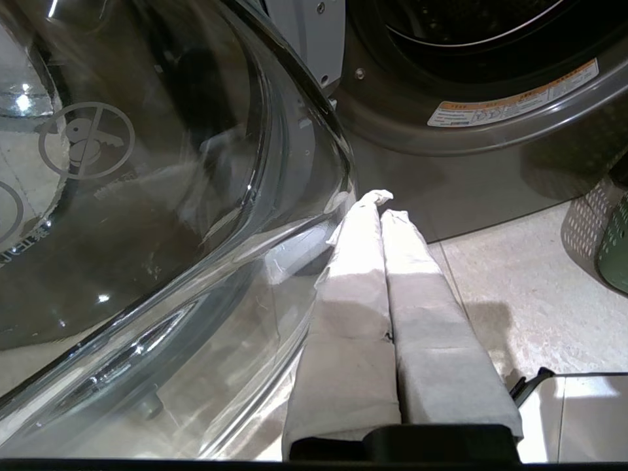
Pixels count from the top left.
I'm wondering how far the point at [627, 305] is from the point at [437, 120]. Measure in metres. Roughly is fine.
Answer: Around 0.54m.
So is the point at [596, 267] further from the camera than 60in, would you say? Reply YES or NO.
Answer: NO.
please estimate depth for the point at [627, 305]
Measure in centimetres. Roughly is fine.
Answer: Around 74cm.
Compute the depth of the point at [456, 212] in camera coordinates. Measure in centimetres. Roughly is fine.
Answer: Around 75cm.
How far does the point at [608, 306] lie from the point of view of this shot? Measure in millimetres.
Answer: Around 743mm.
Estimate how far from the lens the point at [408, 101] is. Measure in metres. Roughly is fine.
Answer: Around 0.52m.
